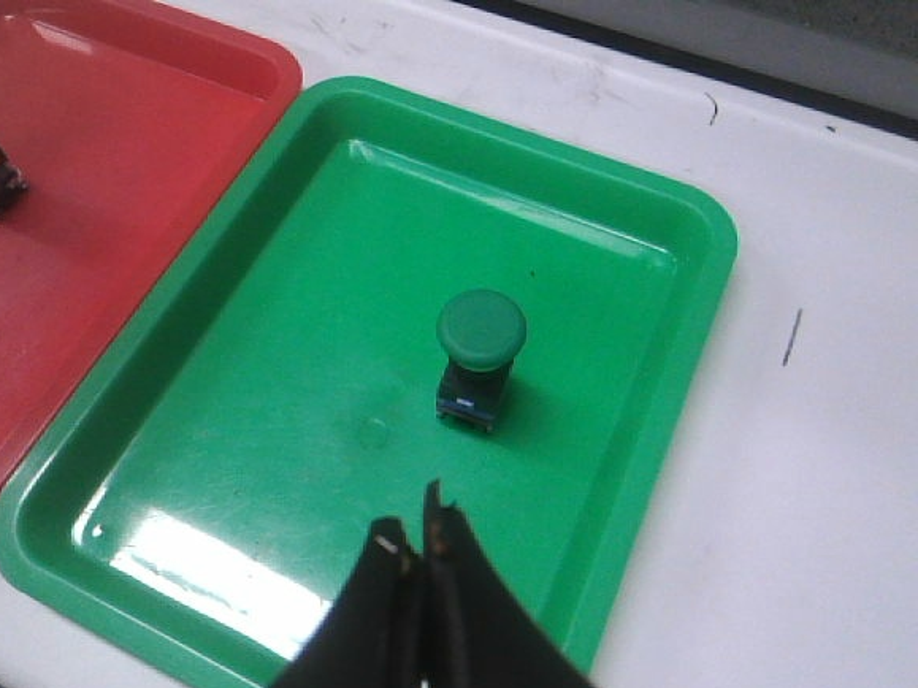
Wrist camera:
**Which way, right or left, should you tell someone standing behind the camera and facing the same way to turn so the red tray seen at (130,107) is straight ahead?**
left

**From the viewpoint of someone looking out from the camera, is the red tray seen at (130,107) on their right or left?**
left

